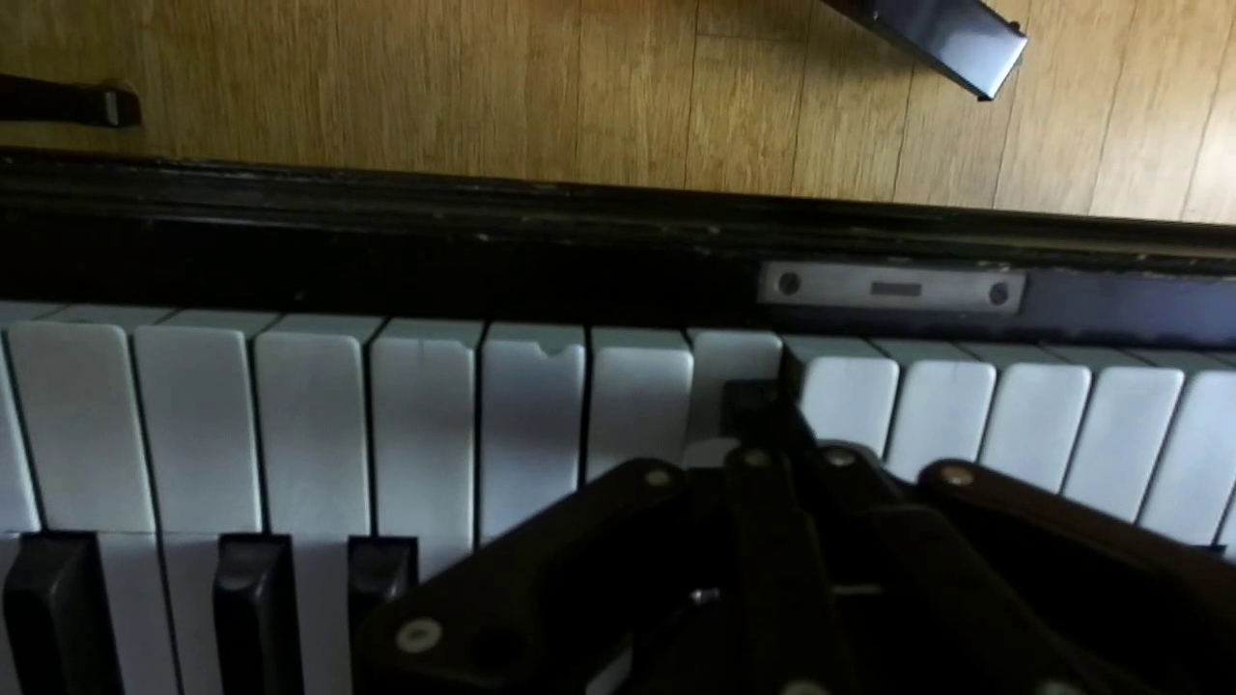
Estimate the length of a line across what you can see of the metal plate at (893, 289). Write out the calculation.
True size ≈ 6.8 cm
Edges: (760, 281), (1022, 293)
Size in the image = √((1022 - 760)² + (293 - 281)²) = 262 px
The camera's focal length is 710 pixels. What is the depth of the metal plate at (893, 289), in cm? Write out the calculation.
Distance = focal length × true size / size in the image = 710 × 6.8 / 262 = 18.4 cm
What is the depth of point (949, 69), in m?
0.764
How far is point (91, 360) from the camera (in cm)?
14.5
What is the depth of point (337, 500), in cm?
15.9
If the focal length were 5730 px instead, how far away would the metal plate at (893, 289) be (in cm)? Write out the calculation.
Distance = focal length × true size / size in the image = 5730 × 6.8 / 262 = 148.7 cm
